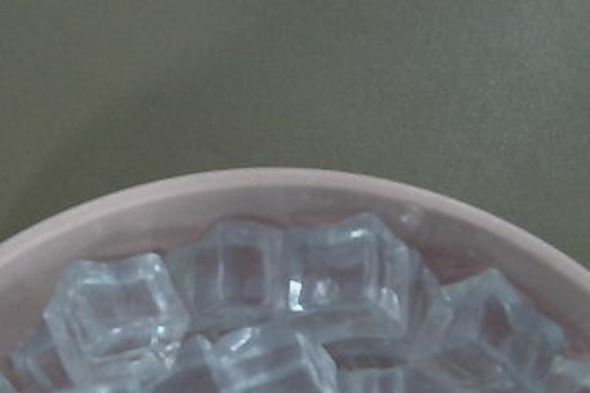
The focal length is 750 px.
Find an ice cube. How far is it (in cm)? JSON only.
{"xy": [228, 273], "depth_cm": 17.3}
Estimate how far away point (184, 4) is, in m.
0.245
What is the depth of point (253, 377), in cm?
17.1
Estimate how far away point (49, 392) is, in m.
0.171
